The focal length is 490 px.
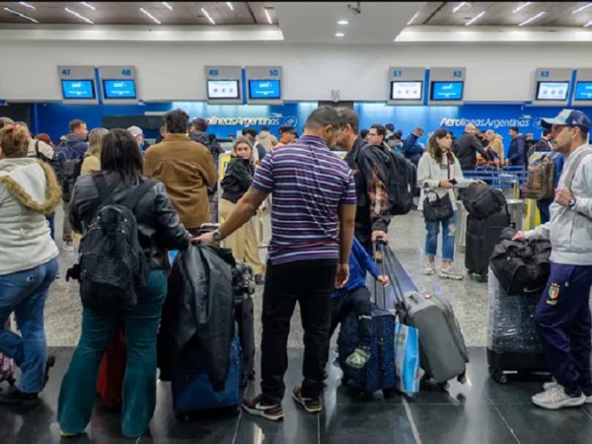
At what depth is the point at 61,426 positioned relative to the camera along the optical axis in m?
2.78

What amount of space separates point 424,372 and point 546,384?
0.78 m

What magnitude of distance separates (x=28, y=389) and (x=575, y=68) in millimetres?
13231

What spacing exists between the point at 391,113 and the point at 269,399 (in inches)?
470

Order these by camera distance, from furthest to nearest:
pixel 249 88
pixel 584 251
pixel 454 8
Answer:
pixel 249 88 → pixel 454 8 → pixel 584 251

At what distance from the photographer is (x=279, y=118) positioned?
13572 mm

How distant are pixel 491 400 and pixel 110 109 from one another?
13.1 meters

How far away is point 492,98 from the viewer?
1238 centimetres

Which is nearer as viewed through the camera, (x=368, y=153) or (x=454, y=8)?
(x=368, y=153)

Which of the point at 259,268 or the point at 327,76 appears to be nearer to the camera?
the point at 259,268

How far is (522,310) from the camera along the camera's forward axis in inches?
127

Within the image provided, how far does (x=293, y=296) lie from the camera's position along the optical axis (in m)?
2.75

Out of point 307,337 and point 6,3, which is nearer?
point 307,337

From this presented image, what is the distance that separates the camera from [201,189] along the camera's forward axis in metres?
4.07

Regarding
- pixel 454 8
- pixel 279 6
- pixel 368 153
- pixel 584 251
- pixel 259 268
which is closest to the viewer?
pixel 584 251

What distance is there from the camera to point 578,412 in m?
2.93

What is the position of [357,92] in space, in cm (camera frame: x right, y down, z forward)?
(158, -331, 1246)

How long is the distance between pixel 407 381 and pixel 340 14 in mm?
7296

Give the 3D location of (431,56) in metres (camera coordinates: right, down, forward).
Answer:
(3.39, -4.13, 12.09)

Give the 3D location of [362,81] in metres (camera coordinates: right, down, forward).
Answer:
(1.69, -3.56, 12.38)

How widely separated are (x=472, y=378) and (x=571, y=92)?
1126 centimetres

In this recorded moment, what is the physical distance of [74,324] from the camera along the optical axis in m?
4.48

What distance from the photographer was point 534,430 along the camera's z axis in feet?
9.11
